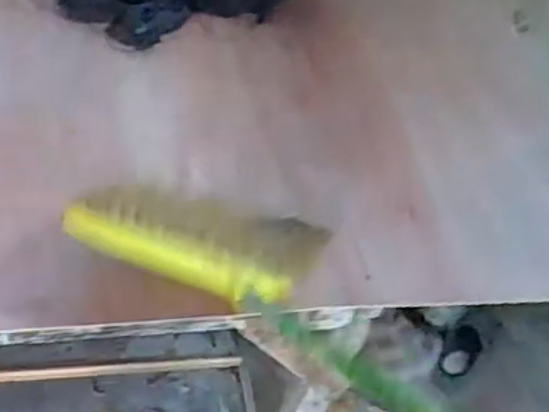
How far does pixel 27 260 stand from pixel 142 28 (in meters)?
0.459

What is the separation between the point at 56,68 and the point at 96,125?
0.133 meters

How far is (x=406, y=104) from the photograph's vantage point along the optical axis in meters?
1.178

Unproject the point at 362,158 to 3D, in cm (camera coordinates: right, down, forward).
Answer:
(10.6, -5.7, 107.1)

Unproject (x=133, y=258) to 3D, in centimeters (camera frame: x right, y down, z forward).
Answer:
(-13.5, 5.0, 74.6)

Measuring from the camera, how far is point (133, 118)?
1083 millimetres

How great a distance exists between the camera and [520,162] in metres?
1.103

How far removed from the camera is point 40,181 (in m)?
0.974

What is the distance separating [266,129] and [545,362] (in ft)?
3.607

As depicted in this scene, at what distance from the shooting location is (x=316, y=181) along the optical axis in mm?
1063

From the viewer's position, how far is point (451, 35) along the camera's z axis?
1.323 metres

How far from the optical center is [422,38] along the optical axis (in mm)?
1318

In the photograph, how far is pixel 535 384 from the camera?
189.0 cm

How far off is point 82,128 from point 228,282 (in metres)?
0.415

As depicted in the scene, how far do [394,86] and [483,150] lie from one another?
0.562ft

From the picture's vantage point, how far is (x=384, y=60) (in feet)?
4.155

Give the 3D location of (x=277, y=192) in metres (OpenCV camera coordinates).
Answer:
(0.000, -0.016, 1.024)

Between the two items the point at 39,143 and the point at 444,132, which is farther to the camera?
the point at 444,132

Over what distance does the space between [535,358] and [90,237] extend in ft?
4.602
